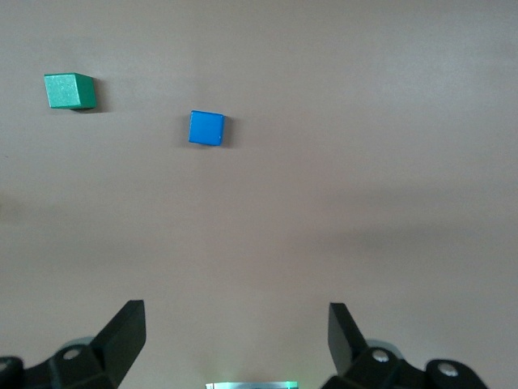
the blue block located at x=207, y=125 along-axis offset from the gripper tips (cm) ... 35.0
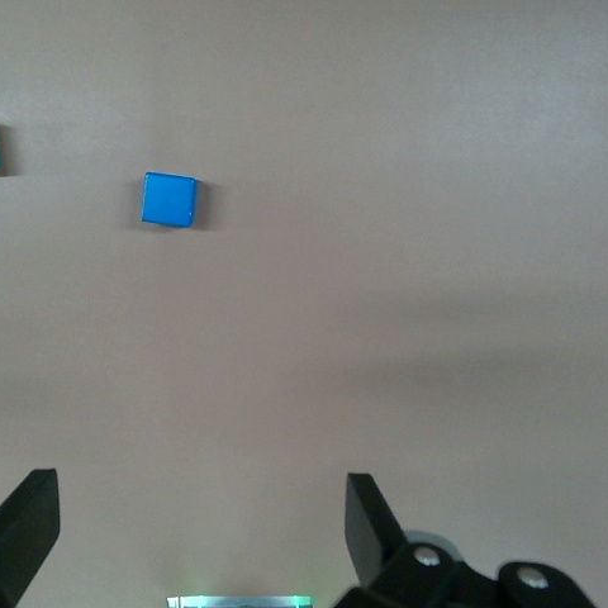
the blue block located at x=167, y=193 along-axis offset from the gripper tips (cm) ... 35.1
